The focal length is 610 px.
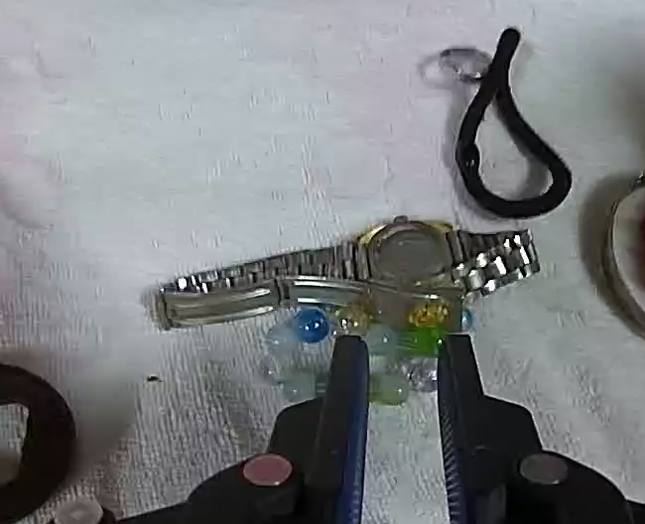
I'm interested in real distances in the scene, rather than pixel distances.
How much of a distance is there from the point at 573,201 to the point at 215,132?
0.12 meters

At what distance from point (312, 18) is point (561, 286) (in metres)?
0.13

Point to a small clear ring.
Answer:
(459,64)

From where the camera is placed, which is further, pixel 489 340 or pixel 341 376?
pixel 489 340

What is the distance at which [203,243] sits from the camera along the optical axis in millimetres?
169

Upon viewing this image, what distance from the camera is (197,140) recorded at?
182mm

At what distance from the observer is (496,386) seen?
0.15 metres

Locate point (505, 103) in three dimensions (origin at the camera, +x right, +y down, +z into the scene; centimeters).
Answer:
(6.1, -5.3, 19.3)

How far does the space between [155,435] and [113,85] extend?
112 mm

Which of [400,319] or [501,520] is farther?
[400,319]

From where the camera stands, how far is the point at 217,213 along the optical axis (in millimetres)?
173

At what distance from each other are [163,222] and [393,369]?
2.99 inches

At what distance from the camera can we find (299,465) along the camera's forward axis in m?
0.08

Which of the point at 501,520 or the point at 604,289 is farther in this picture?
the point at 604,289

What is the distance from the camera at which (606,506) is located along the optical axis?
0.06 meters

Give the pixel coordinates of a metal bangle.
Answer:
(616, 272)

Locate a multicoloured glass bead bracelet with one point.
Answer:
(299, 341)

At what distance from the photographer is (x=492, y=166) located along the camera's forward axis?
7.34 inches

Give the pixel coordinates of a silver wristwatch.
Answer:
[348,277]

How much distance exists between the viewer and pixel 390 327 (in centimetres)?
15.4

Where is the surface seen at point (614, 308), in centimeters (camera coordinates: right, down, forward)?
(8.7, 1.5, 16.7)
